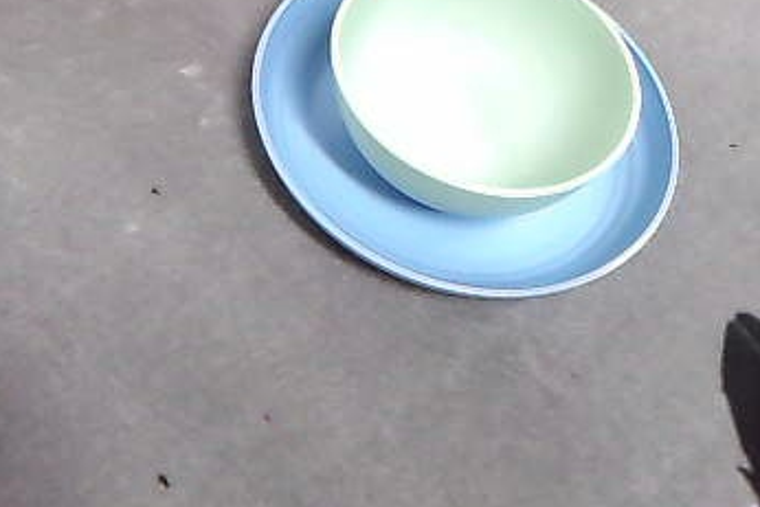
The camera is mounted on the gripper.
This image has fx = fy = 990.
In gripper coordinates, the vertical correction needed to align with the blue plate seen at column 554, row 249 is 5.6 inches down.
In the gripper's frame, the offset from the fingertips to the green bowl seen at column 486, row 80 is 2.5 inches right, 3.6 inches down and 14.7 inches forward.
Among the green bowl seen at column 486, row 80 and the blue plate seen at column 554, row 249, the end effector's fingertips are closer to the blue plate.
